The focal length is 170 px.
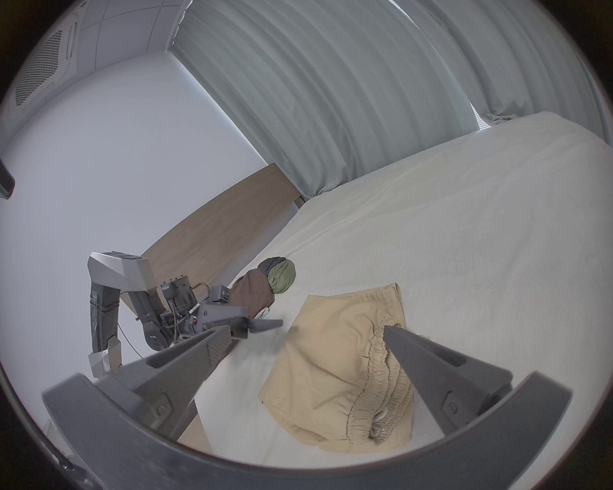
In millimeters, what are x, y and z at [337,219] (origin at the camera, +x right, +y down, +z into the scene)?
(144, -117, 723)

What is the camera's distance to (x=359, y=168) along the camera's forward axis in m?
1.107

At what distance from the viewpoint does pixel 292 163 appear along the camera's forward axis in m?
1.336

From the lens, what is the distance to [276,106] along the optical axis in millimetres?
1027

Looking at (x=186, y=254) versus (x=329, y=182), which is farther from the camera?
(x=329, y=182)

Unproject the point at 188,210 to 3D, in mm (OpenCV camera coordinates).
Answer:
(-760, -230, 930)

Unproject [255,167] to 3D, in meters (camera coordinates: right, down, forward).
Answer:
(-0.438, -0.696, 1.349)

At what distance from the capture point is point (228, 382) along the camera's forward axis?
0.324 m

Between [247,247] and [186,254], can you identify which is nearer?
[186,254]

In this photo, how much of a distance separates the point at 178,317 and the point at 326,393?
27.4 cm

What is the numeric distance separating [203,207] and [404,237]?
1.103 metres

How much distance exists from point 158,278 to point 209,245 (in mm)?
359

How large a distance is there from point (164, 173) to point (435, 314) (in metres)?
1.431

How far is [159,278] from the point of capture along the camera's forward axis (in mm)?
719

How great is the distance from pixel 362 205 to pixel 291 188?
3.055ft

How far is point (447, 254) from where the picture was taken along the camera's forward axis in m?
0.249

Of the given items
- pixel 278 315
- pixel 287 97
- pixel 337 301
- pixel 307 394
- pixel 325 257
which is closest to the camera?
pixel 307 394

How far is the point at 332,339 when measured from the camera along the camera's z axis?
25.9 cm

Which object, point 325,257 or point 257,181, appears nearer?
point 325,257

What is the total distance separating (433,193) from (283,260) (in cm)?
58.1

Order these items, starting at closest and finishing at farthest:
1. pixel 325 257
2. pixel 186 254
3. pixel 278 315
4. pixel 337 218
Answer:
1. pixel 278 315
2. pixel 325 257
3. pixel 337 218
4. pixel 186 254

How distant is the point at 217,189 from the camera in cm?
109.3

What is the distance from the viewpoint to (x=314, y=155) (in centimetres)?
120.1
